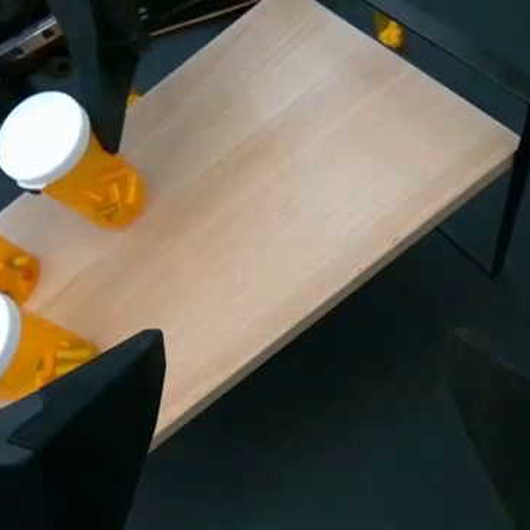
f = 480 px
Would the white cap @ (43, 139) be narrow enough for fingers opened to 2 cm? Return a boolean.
false
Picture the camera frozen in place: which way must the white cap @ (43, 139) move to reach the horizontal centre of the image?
right
